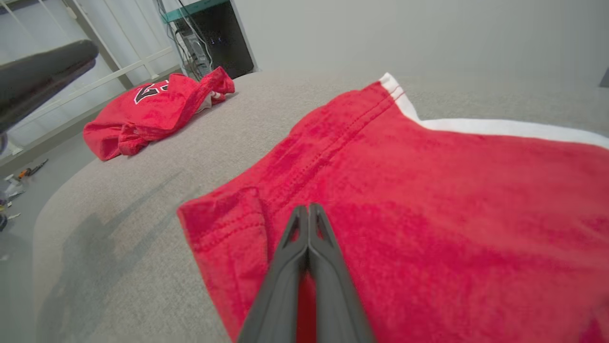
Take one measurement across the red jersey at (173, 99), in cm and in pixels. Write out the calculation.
Physical span ≈ 23.1 cm
Edge pixels: (88, 146), (225, 72)
Apparent span = √((225 − 88)² + (146 − 72)²) = 156 px
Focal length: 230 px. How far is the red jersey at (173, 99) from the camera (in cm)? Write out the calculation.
Depth = focal length × physical span / apparent span = 230 × 23.1 / 156 = 34.1 cm
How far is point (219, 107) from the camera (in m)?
0.352
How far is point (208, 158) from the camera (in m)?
0.239
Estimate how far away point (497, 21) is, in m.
0.408
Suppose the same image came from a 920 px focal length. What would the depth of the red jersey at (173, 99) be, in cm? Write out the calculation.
Depth = focal length × physical span / apparent span = 920 × 23.1 / 156 = 136.2 cm
